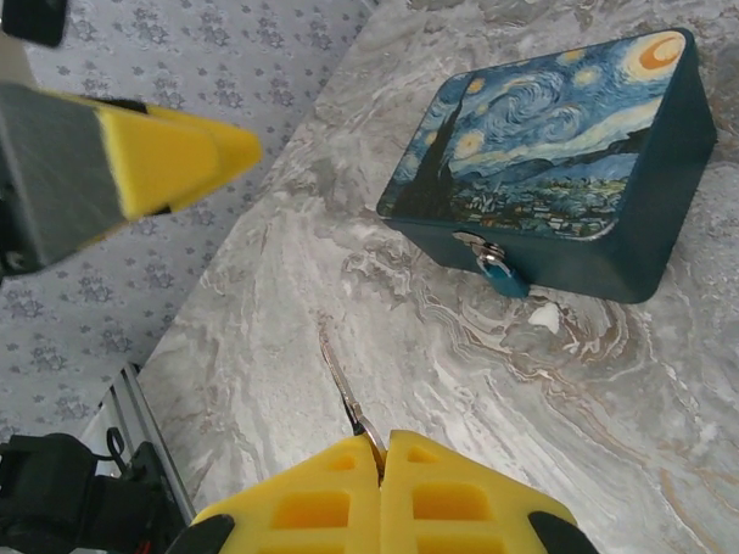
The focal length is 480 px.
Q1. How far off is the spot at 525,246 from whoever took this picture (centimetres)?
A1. It's about 25.6 centimetres away.

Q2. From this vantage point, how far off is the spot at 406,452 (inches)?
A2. Depth: 3.2 inches.

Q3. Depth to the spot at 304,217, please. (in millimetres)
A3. 573 millimetres, roughly.

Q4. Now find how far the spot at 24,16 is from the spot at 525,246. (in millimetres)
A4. It's about 248 millimetres.

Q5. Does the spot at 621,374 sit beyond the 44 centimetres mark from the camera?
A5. nope

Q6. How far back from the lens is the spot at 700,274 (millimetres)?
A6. Roughly 249 millimetres.

